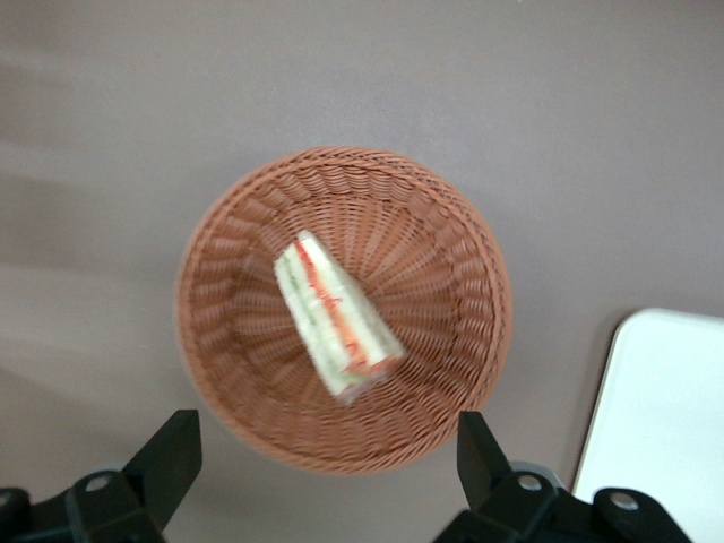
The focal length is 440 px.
Query: Which is more close to camera, the sandwich or the spot at pixel (381, 499)?
Result: the sandwich
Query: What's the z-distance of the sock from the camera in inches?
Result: I can't spot any sock.
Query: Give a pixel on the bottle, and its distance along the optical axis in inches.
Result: I can't answer that: there isn't a bottle in the photo.
